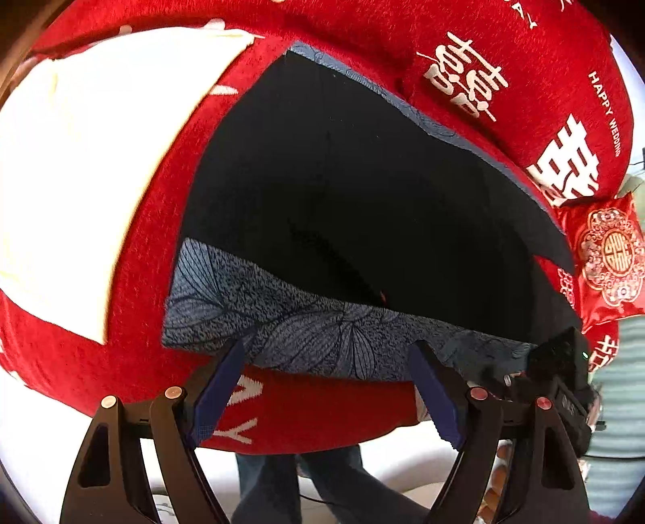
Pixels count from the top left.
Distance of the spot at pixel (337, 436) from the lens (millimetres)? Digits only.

178

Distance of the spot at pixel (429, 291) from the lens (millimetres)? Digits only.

188

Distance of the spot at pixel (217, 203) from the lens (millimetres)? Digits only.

133

